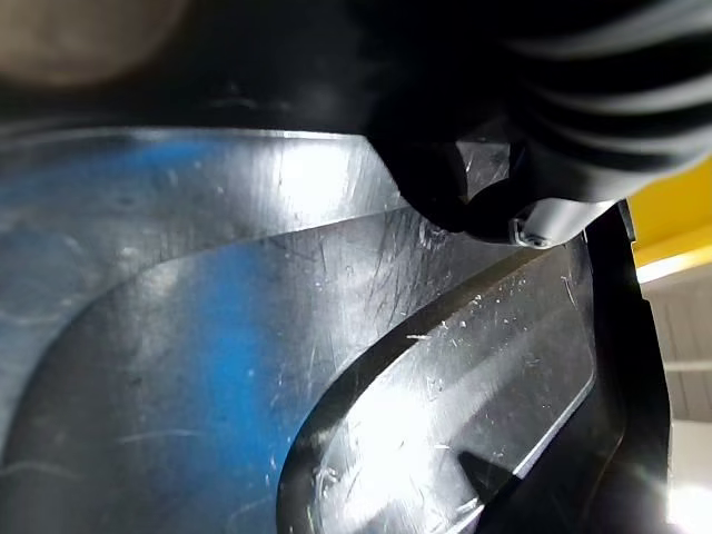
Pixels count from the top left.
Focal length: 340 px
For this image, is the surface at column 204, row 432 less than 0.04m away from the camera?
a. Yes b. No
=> b.
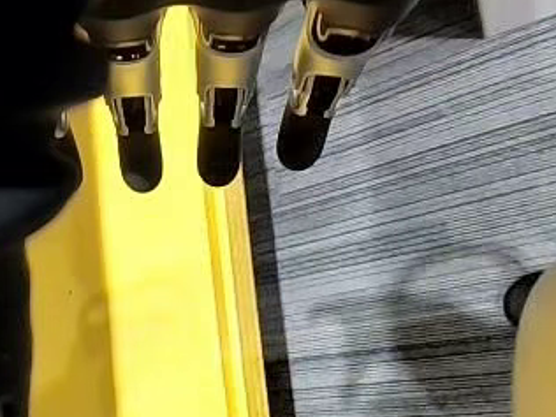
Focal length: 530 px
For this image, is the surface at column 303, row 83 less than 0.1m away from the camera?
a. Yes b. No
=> b.
